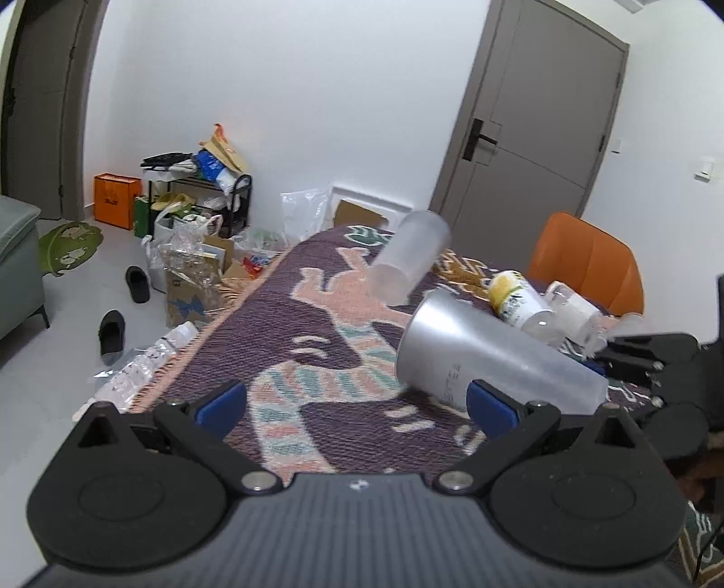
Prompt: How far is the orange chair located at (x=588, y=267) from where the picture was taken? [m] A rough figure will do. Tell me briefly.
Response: 0.8 m from the camera.

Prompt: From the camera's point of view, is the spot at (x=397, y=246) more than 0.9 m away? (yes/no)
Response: no

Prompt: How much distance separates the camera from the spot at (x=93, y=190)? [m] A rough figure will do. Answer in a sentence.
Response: Its depth is about 1.7 m.

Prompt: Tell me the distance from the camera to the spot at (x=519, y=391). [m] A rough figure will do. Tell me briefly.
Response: About 0.2 m from the camera.

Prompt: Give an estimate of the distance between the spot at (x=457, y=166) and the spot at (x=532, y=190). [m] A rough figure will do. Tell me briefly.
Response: Approximately 0.4 m.

